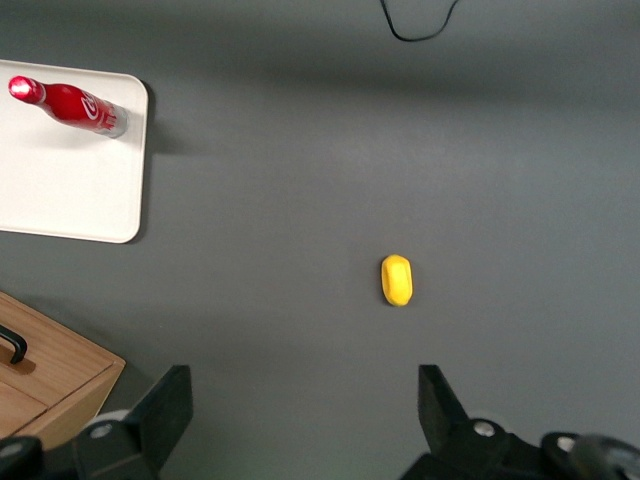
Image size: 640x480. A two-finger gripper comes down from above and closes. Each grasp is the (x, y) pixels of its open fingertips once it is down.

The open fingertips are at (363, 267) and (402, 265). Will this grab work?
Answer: No

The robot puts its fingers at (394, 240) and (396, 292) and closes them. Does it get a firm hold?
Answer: No

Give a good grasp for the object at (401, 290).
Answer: [[375, 279], [414, 278]]

